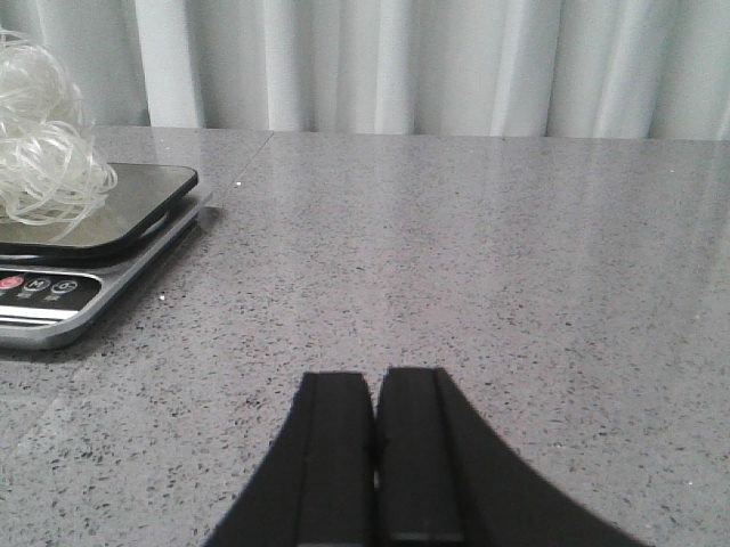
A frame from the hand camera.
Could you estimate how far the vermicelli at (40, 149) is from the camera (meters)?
0.320 m.

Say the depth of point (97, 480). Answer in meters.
0.208 m.

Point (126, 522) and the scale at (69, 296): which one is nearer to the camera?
Point (126, 522).

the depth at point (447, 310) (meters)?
0.318 m.

